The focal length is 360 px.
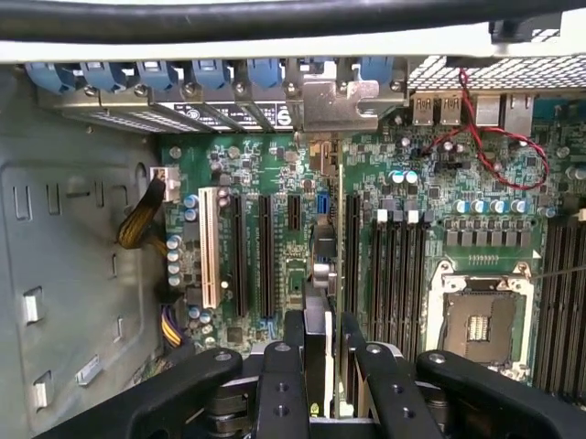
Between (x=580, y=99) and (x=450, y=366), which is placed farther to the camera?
(x=580, y=99)

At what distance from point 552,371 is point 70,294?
1.056 feet

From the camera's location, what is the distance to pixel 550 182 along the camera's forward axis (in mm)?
249

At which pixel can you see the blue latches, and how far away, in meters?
(261, 74), 0.130 meters

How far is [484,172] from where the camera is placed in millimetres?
250

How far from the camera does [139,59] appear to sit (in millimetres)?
102

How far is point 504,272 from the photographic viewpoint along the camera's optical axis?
10.17 inches

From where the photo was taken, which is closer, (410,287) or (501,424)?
(501,424)

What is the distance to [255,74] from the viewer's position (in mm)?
130

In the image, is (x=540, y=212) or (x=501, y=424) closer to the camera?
(x=501, y=424)

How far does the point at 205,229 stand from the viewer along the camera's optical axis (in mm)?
250

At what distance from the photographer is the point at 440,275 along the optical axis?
25.9 centimetres

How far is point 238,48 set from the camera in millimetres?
99

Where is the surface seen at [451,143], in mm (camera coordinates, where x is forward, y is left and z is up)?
(242, -108, 54)

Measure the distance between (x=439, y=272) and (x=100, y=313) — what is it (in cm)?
22.1

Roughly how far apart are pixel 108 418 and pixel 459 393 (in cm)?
8.5

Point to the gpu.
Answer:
(329, 261)

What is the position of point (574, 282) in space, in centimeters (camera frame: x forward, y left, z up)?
(25.6, -20.3, -4.2)

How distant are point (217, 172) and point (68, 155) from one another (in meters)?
0.10
